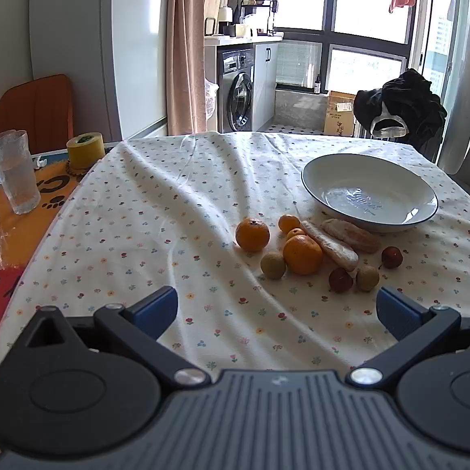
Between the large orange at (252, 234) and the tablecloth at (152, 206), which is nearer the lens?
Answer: the large orange
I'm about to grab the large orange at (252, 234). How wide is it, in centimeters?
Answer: 3.8 centimeters
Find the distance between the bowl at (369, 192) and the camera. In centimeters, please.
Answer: 47.4 centimeters
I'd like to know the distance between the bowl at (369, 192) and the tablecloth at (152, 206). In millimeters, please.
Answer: 337 millimeters
